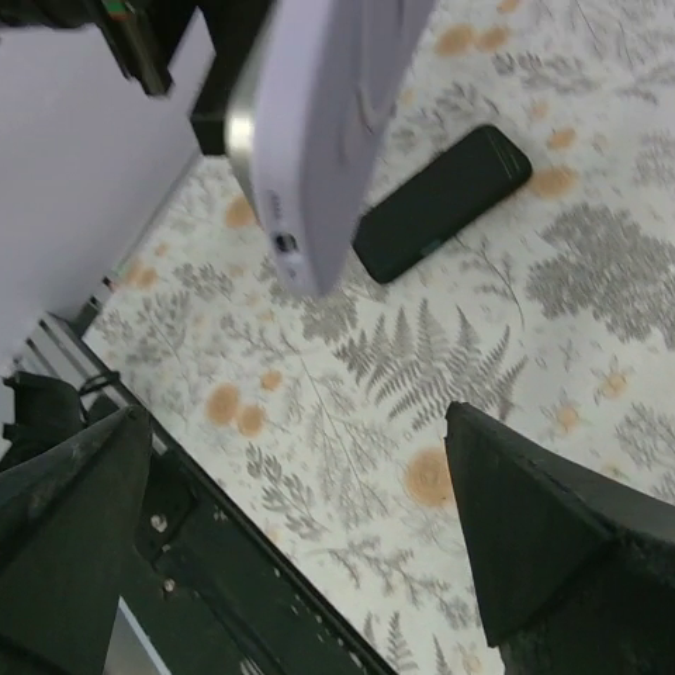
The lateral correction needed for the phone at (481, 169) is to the right.
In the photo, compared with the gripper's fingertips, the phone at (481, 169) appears higher.
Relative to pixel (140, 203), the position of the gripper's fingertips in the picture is lower.
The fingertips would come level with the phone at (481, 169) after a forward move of 33.1 cm.
